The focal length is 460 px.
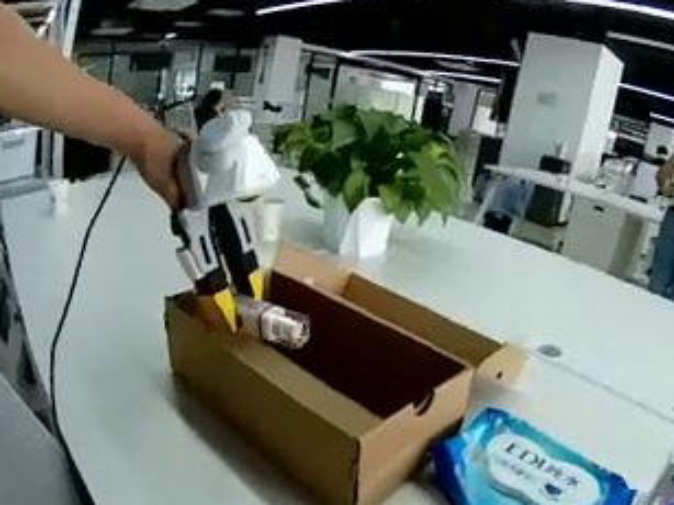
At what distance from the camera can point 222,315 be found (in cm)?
42.9

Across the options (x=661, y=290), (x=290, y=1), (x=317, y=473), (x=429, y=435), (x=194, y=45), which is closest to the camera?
(x=317, y=473)

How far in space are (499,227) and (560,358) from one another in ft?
12.45

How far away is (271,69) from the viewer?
5.93 metres

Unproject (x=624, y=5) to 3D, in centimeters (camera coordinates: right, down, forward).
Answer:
(239.2, -244.2, 324.4)

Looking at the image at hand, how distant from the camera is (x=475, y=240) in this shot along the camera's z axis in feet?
3.91

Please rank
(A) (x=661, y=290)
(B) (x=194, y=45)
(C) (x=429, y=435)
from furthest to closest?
(B) (x=194, y=45), (A) (x=661, y=290), (C) (x=429, y=435)

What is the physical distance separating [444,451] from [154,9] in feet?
22.40

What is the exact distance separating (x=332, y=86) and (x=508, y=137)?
239.2 cm

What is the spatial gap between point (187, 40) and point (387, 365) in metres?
6.88

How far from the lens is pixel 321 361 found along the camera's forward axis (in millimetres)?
521

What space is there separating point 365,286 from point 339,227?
277 millimetres

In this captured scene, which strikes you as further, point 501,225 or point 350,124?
point 501,225

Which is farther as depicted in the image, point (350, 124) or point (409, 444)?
point (350, 124)

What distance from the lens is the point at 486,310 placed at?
74.0 centimetres

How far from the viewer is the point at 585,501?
29.4cm

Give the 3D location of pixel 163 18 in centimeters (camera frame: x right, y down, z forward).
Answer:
(-264.1, -335.7, 572.6)

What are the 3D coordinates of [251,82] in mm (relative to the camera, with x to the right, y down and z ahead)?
(-1338, -2473, 6390)

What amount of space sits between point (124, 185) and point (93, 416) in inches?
47.78

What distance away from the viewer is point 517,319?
0.72 meters

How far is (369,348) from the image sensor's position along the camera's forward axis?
471 millimetres

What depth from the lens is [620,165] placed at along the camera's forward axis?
4801 mm
